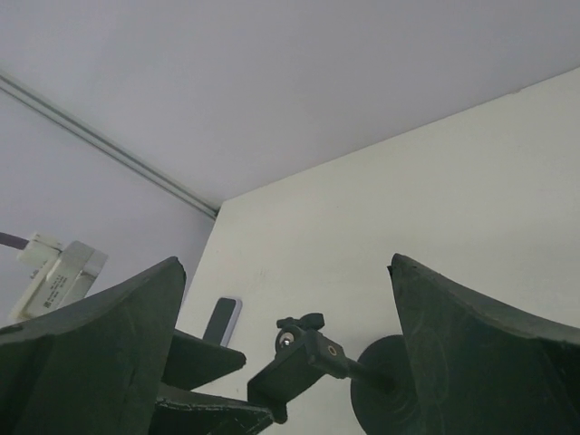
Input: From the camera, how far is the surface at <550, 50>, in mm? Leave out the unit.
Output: 414
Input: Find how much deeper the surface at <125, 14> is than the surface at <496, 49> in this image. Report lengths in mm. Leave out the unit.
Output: 90
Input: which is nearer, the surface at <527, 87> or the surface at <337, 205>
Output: surface at <527, 87>
